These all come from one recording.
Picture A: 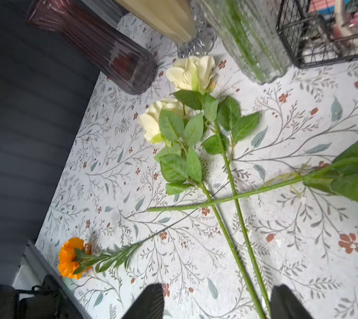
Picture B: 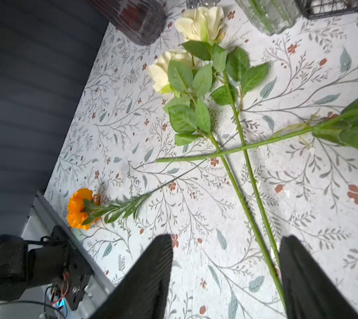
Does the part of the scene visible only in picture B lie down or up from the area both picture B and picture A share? Down
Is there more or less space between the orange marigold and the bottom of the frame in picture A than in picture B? Less
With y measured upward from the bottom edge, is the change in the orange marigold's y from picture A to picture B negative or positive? Positive
